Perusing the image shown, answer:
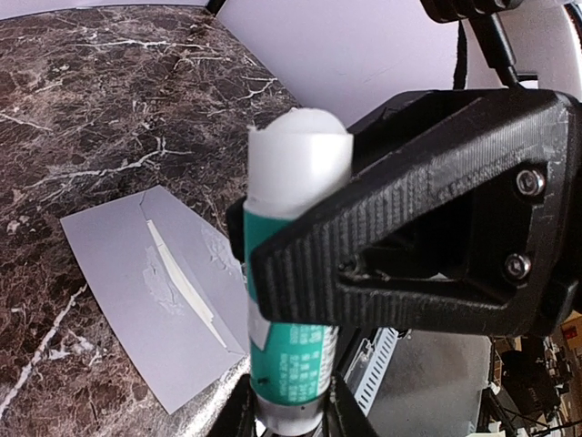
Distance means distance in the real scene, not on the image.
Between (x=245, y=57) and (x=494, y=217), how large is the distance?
0.697m

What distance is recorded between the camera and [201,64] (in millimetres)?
531

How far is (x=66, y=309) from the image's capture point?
0.231 meters

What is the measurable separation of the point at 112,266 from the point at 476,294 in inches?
11.94

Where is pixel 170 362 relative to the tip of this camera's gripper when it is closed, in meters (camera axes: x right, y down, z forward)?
(-0.111, 0.084, 0.174)

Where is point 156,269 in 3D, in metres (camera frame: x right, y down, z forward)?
(-0.131, 0.051, 0.304)

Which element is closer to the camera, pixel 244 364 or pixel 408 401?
pixel 244 364

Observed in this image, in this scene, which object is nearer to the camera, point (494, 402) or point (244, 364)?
point (244, 364)

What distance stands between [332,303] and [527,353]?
12.152ft

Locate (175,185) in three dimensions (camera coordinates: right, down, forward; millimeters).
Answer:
(-135, -43, 376)

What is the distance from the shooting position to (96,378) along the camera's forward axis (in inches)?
8.62

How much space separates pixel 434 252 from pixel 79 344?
0.932ft

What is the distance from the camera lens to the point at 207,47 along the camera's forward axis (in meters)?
0.574

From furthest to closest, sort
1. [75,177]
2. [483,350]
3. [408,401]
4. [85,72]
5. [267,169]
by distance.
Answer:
[483,350]
[408,401]
[85,72]
[75,177]
[267,169]

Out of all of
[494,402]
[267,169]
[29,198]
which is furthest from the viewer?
[494,402]

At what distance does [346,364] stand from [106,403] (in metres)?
0.309

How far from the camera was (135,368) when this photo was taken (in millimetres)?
246

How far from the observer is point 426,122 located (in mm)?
93

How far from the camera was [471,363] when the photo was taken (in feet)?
2.023

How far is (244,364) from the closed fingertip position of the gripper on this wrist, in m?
0.250

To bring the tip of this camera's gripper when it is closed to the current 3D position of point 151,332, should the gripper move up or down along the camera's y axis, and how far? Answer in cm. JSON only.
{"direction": "down", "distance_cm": 5.5}

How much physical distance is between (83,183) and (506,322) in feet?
1.211

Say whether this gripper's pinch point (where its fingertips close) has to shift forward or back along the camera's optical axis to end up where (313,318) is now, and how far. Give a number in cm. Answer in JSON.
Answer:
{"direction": "back", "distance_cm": 3.1}

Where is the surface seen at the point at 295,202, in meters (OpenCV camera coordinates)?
(0.002, -0.003, 0.060)

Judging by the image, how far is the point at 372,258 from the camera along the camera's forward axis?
0.098m

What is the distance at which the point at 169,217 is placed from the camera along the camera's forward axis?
343 millimetres

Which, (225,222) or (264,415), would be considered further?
(225,222)
